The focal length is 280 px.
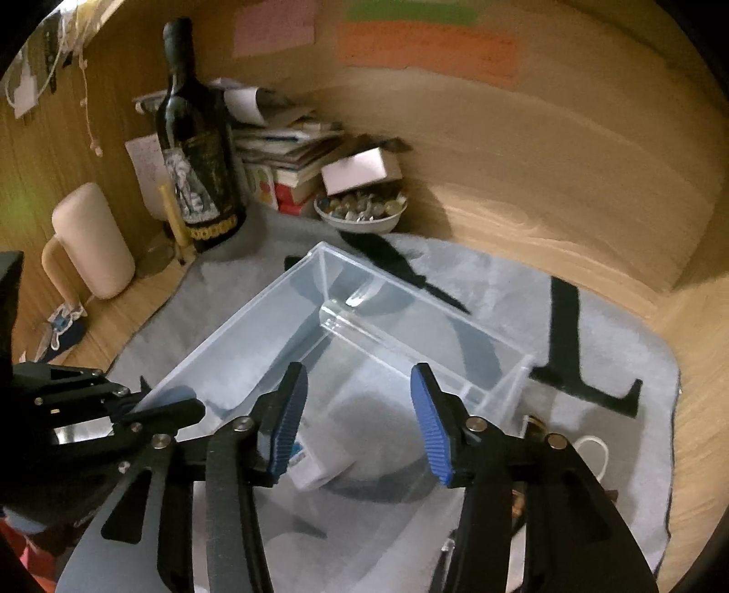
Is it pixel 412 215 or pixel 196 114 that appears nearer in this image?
pixel 196 114

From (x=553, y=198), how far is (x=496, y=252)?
0.11m

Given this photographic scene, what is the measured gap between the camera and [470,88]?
21.5 centimetres

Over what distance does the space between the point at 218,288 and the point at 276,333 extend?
0.389 ft

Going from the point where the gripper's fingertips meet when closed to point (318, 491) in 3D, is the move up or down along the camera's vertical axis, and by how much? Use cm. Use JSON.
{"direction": "down", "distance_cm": 8.8}

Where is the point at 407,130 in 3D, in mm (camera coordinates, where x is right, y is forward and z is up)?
(59, 285, 204)

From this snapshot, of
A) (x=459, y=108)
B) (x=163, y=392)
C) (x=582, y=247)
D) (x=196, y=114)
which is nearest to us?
(x=163, y=392)

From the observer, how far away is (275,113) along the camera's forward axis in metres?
0.28

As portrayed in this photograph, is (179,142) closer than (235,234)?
Yes

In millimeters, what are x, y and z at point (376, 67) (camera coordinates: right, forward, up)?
(21, 239, 270)

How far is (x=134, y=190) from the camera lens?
295 mm

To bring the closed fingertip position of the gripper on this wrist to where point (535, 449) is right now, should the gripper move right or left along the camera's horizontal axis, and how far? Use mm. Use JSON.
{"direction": "right", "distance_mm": 51}

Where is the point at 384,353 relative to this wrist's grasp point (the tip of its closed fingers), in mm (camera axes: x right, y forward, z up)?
(20, 91, -3)

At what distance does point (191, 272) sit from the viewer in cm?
27.2

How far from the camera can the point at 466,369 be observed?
180mm

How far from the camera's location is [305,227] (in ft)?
0.98

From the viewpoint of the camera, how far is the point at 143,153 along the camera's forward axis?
259 mm

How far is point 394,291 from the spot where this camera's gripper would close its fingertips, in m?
0.07

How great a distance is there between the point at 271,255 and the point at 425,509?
27.7 cm

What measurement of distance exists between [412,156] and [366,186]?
0.07 meters

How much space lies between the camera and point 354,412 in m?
0.19

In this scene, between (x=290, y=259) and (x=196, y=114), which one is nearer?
(x=196, y=114)

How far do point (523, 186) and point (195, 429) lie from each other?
1.320 feet

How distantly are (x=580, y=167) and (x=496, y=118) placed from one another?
10.9 cm

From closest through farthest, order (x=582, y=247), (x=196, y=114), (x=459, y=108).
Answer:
1. (x=196, y=114)
2. (x=459, y=108)
3. (x=582, y=247)

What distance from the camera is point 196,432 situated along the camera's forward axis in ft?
0.56

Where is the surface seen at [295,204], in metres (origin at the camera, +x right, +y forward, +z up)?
(-0.070, 0.301, 0.112)
